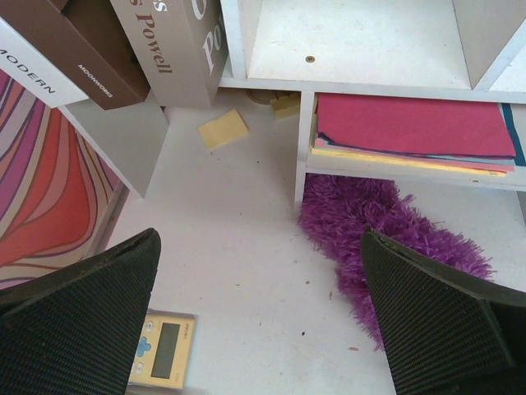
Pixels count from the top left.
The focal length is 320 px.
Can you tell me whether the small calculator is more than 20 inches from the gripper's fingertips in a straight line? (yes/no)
no
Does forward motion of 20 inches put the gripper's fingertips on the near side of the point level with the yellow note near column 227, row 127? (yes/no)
no
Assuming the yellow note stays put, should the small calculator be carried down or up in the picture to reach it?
up
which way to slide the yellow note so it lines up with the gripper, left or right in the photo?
right
